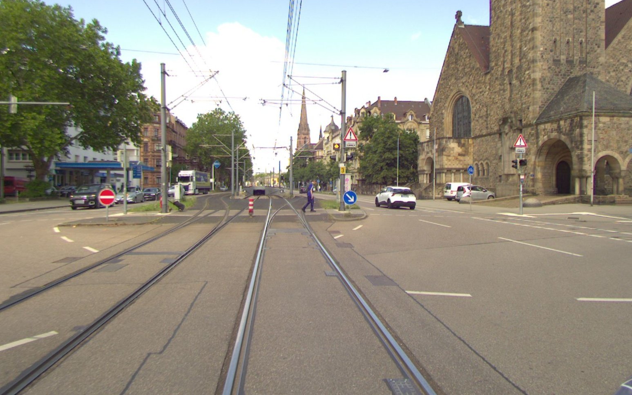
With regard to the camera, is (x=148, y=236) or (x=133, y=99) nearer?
(x=148, y=236)

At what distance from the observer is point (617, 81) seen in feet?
128

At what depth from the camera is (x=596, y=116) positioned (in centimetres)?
3067

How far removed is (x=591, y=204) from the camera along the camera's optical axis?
1127 inches

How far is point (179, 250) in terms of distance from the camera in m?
9.24

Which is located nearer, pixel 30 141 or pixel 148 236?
pixel 148 236

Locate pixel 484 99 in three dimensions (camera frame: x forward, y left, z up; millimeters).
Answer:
(44017, -18289, 10181)

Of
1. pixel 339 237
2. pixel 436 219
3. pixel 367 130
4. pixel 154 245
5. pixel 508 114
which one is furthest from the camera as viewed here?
pixel 367 130

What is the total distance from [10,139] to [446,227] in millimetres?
41960

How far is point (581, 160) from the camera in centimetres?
3121

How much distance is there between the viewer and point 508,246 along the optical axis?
10.1 meters

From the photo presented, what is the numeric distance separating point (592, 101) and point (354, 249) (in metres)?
31.2

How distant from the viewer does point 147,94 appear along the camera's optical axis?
151ft

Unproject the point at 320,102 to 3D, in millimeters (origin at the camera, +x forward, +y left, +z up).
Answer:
(22818, -277, 5165)

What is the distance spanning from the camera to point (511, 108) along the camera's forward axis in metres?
39.4

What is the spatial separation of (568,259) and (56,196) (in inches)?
1839

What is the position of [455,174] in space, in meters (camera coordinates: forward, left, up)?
(46.47, -15.91, 2.55)

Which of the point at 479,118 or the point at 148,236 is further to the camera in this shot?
the point at 479,118

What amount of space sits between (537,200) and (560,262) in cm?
2360

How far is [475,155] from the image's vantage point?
1816 inches

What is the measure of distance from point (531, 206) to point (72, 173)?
69716 mm

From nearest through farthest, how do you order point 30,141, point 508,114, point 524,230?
point 524,230 < point 30,141 < point 508,114

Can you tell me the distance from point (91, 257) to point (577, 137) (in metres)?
34.3
